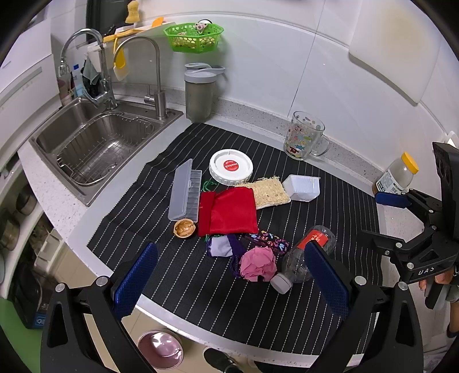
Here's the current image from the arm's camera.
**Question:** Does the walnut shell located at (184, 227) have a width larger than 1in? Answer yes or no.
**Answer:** yes

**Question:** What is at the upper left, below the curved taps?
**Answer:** It is a stainless steel sink.

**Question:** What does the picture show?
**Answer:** A kitchen counter with a sink and a dark striped mat holding various small items, with black gripper parts around the edges.

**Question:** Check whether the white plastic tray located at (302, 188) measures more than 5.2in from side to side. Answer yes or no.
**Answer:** no

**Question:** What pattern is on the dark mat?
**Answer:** Thin light stripes.

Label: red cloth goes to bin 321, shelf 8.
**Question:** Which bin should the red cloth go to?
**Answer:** The red cloth should go to bin 321.

